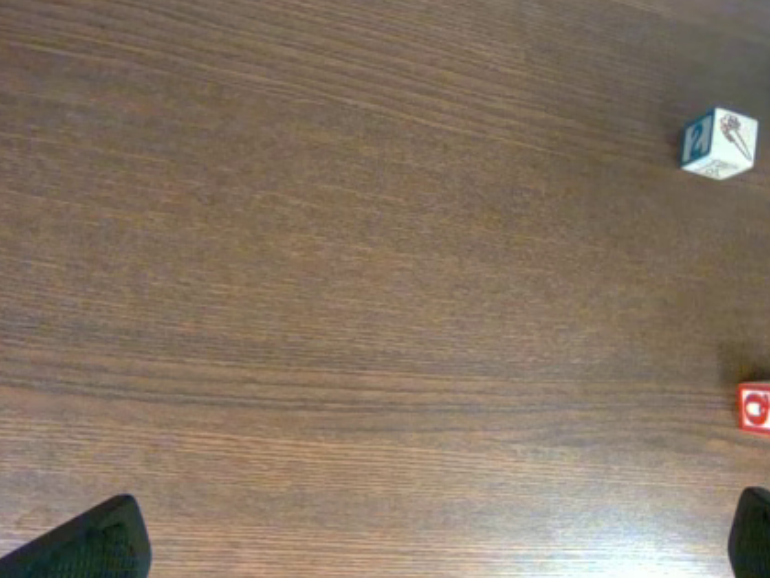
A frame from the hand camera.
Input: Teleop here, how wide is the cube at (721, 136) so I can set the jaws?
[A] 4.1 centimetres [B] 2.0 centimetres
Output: A
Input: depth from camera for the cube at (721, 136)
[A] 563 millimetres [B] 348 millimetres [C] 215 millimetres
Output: B
